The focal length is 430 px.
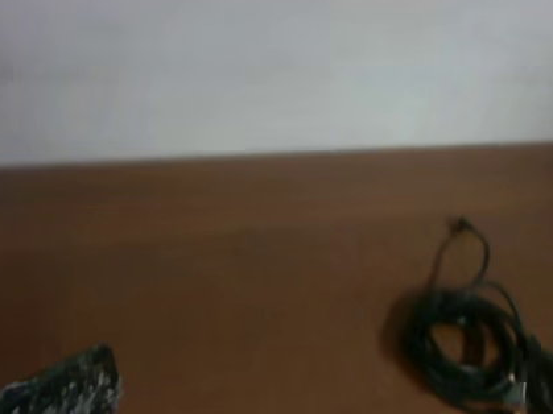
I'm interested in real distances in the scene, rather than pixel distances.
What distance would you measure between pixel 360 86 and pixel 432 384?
1.271ft

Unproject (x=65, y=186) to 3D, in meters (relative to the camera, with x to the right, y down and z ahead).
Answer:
(-0.251, -0.024, 0.550)

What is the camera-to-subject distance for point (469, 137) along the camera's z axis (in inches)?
26.56

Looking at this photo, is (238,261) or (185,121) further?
(185,121)

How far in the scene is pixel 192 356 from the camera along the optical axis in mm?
395

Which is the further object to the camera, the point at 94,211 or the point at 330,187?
the point at 330,187

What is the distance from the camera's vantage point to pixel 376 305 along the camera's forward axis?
44.3 cm

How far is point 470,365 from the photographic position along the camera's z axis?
0.392 metres

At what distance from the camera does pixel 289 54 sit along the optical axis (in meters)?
0.532

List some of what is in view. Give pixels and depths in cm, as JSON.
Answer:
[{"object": "coil", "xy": [469, 344], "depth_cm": 40.8}]

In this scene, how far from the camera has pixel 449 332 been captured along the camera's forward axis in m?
0.415

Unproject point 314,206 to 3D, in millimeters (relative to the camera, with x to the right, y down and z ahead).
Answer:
(51, -1, 550)

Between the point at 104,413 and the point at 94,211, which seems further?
the point at 94,211

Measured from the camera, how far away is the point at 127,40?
493mm

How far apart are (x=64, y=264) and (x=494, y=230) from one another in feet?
1.673

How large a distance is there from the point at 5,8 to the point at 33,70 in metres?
0.063

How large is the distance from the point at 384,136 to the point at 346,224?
0.622ft

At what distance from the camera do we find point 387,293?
454 mm
